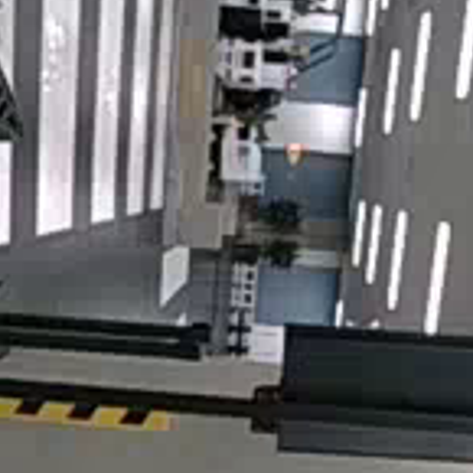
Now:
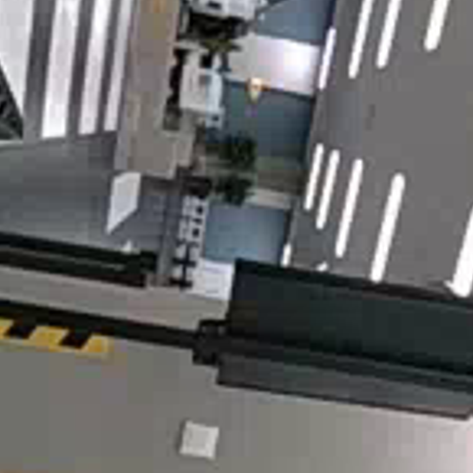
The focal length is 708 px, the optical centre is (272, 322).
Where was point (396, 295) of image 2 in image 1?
[448, 345]
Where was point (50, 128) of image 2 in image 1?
[99, 212]
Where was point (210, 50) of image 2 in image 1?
[246, 123]
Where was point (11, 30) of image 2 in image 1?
[57, 125]
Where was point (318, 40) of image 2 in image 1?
[350, 101]
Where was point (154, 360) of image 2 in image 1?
[214, 431]
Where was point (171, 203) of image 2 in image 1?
[220, 273]
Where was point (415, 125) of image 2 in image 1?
[455, 173]
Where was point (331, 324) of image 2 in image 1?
[385, 380]
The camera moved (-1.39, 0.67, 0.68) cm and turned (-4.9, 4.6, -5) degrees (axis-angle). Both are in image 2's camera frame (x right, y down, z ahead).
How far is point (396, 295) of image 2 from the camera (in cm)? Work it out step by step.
Same point in image 1: (448, 345)
Lens distortion: small
With the camera's turn undone = (448, 345) rotated by (4.9, -4.6, 5) degrees = (389, 297)
Disparity in x = 389 - 396 = -7 px, too small to triangulate
Estimated depth ≈ 179.6 cm
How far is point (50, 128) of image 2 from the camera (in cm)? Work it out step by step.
Same point in image 1: (99, 212)
Lens distortion: small
With the camera's turn undone = (99, 212) rotated by (4.9, -4.6, 5) degrees = (47, 128)
Disparity in x = 47 - 50 = -3 px, too small to triangulate
Estimated depth ≈ 395.9 cm
